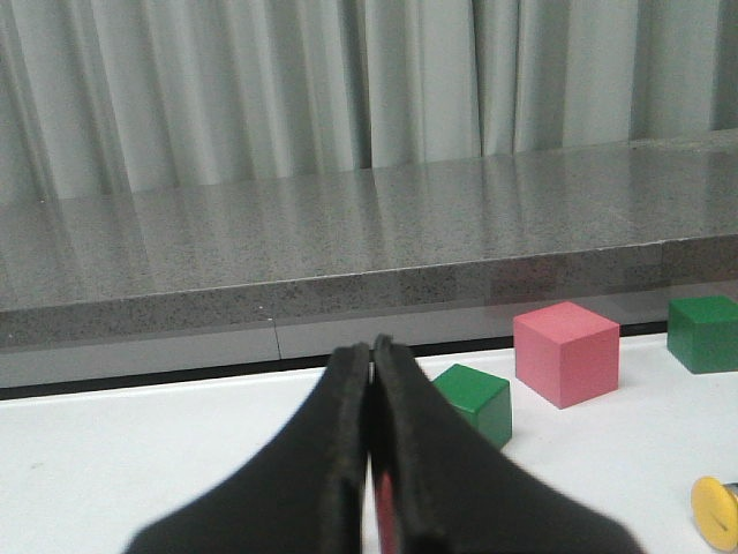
farther of pixel (362, 451) and pixel (28, 369): pixel (28, 369)
camera range to pixel (452, 413): 8.9 cm
depth at pixel (206, 477): 43.2 cm
pixel (122, 267) or pixel (409, 144) nearer camera: pixel (122, 267)
